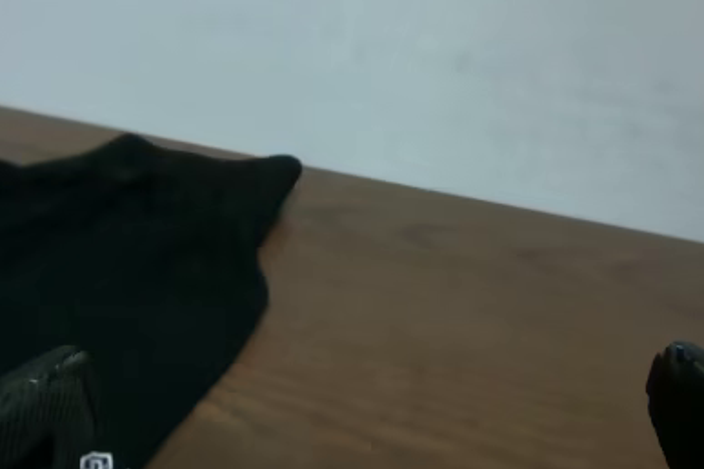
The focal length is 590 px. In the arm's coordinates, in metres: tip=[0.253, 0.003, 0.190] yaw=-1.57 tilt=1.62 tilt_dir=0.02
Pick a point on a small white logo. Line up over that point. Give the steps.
Small white logo: pixel (102, 466)
Spot straight below the gripper: below the picture
Error right in the picture ~ -0.088 m
Error up in the picture ~ 0.124 m
Picture right, in the arm's axes = (cos(yaw), sin(yaw)) = (cos(-1.57), sin(-1.57)) = (0.001, -1.000)
Picture up, in the arm's axes = (-sin(yaw), cos(yaw)) = (1.000, 0.001)
Move = error right * picture right + error up * picture up = -0.088 * (0.001, -1.000) + 0.124 * (1.000, 0.001) = (0.124, 0.088) m
New position = tip + move = (0.253, 0.003) + (0.124, 0.088) = (0.377, 0.091) m
Distance to move = sqrt(0.124**2 + 0.088**2) = 0.152 m
Already lined up (within 0.02 m)? 0.152 >= 0.02, so no
